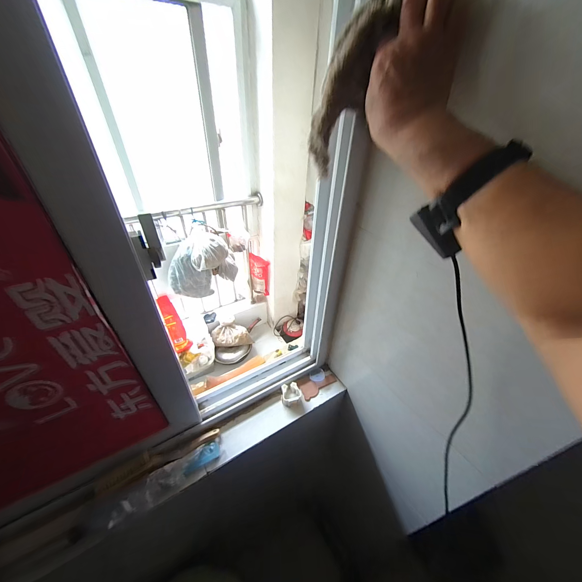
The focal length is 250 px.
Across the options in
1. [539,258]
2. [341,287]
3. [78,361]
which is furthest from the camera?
[341,287]

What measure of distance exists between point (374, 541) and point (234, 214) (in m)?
1.872

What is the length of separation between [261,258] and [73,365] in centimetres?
158.3

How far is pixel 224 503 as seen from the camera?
1.086 m

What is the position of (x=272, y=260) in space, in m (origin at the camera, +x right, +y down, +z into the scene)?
(-0.137, -0.232, 1.878)

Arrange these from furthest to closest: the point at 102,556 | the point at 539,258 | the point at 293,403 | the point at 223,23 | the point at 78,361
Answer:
the point at 223,23 → the point at 102,556 → the point at 293,403 → the point at 78,361 → the point at 539,258

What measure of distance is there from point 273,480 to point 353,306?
111.2 centimetres

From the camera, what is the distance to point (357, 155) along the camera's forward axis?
0.416m

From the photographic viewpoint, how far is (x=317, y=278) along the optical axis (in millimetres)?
601

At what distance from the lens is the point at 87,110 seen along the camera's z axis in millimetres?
1097

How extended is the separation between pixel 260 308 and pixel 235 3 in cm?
184.2

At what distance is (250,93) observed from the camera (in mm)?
1390

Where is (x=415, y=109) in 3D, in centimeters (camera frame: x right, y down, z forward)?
(13.3, -19.4, 26.7)

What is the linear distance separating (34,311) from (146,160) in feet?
4.442

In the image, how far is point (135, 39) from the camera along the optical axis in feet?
3.555

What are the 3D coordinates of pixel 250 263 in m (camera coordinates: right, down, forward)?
(-0.320, -0.216, 1.964)

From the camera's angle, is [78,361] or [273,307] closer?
[78,361]

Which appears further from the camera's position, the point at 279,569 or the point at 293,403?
the point at 279,569

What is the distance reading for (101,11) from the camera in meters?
0.990

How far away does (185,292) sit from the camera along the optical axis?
4.894ft

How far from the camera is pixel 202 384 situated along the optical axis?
2.350 ft

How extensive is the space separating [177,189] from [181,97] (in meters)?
0.452

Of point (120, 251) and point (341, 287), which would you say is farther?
point (341, 287)
